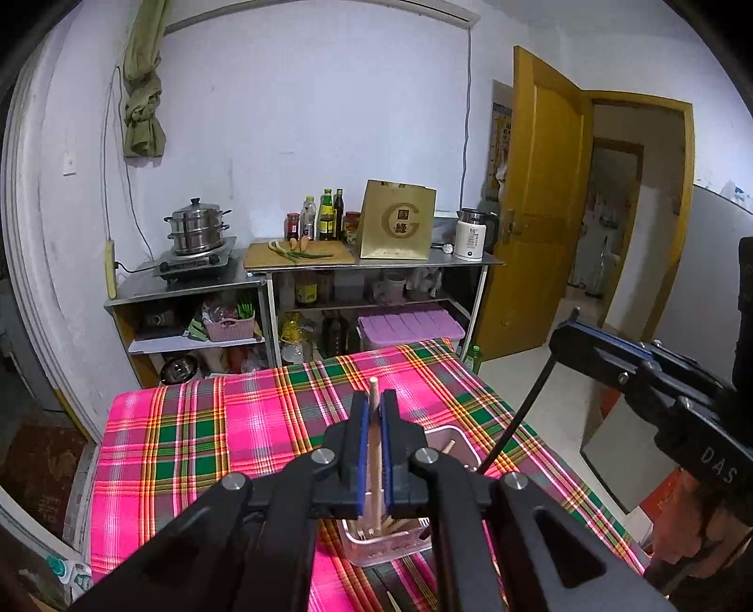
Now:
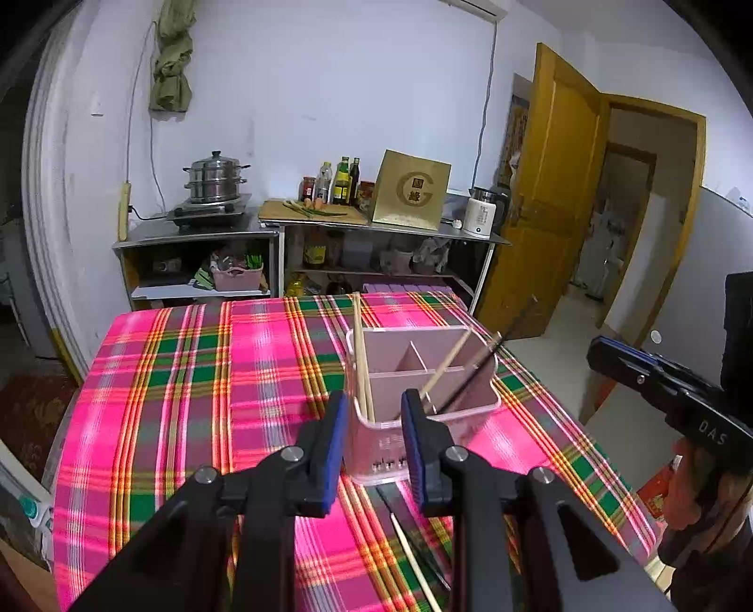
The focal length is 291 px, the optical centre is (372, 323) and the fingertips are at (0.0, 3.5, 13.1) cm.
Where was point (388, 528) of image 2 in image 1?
[384, 601]
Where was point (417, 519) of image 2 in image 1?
[410, 591]
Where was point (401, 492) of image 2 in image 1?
[395, 570]
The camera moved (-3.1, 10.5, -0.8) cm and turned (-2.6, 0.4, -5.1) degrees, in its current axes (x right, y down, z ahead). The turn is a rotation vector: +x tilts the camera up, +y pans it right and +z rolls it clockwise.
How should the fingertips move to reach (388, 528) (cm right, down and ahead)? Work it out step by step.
Match in image 1: (384, 601)
Lens distortion: too large to triangulate
Estimated depth ≈ 23.9 cm
Right of the camera ≈ 1.6 cm
Down from the camera ≈ 20.7 cm
Offset = (right, down, depth) - fingertips = (1.6, 20.7, 23.9) - (0.0, 3.5, 13.1) = (1.6, 17.2, 10.8) cm
Between the fingers? no
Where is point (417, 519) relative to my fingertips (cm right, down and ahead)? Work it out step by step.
Match in image 1: (410, 591)
Lens distortion: too large to triangulate
Estimated depth ≈ 25.0 cm
Right of the camera ≈ 4.7 cm
Down from the camera ≈ 20.5 cm
Offset = (right, down, depth) - fingertips = (4.7, 20.5, 25.0) - (0.0, 3.5, 13.1) = (4.7, 17.0, 11.9) cm
Between the fingers? no
